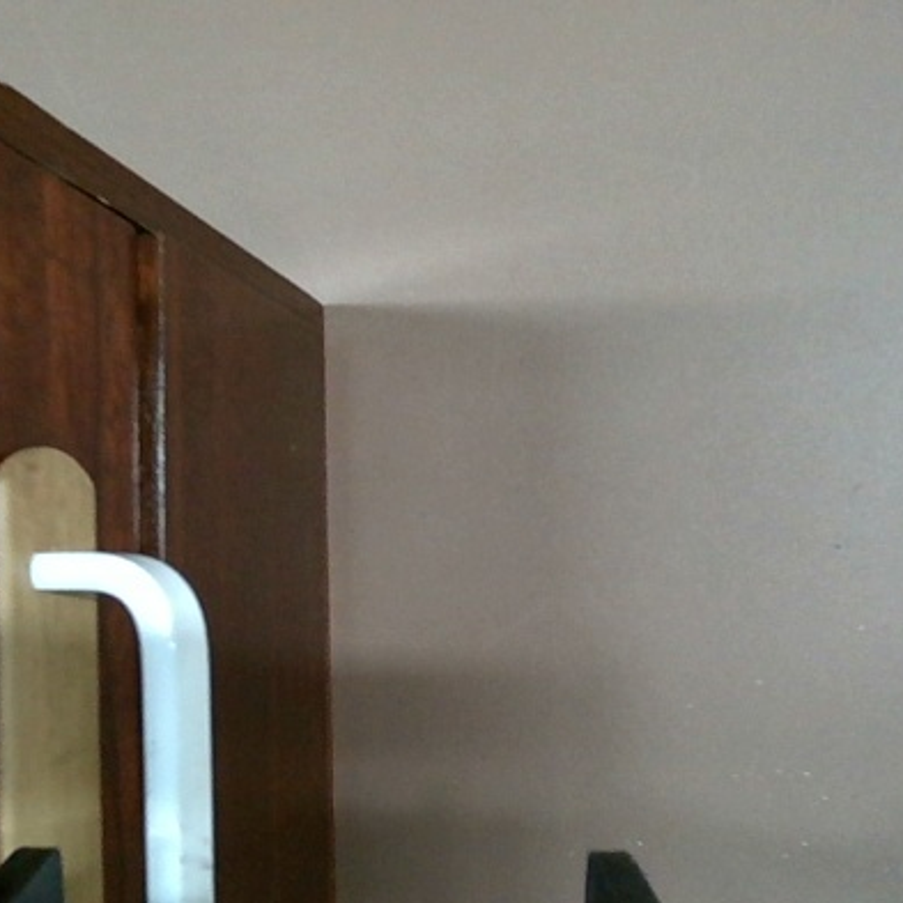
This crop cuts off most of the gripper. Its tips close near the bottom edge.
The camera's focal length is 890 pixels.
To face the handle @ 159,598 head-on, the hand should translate 3.0 cm left and 5.5 cm up.
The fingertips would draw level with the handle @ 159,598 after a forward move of 0.6 cm.
